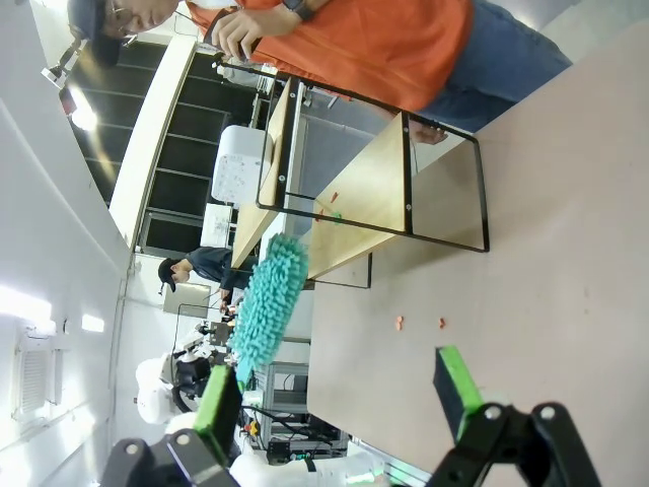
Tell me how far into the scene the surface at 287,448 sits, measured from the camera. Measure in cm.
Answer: 229.0 cm
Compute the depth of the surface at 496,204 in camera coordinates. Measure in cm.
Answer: 52.6 cm
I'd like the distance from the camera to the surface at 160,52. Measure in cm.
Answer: 532.8 cm
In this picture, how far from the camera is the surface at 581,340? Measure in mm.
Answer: 347 mm
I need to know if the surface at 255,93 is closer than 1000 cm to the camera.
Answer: Yep
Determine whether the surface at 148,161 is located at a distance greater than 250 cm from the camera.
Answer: Yep
